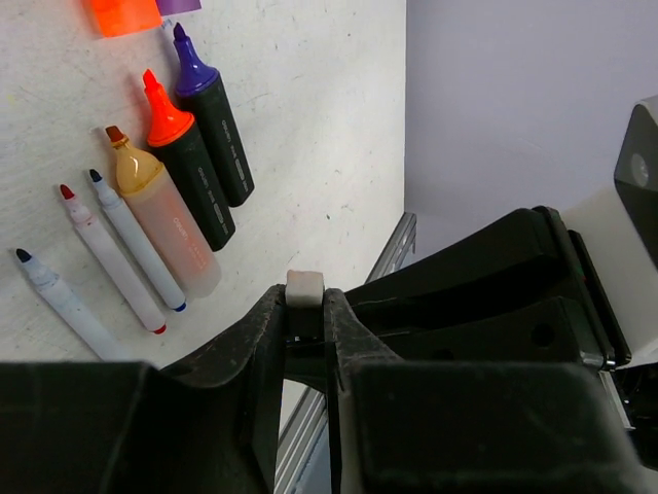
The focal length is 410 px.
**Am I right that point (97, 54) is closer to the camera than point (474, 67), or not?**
Yes.

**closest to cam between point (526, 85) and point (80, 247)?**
Point (80, 247).

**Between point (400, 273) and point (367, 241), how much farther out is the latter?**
36.0 cm.

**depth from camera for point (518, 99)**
54.7 cm.

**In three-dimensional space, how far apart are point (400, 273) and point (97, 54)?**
14.8 cm.

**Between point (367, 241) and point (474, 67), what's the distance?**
27.9 cm.

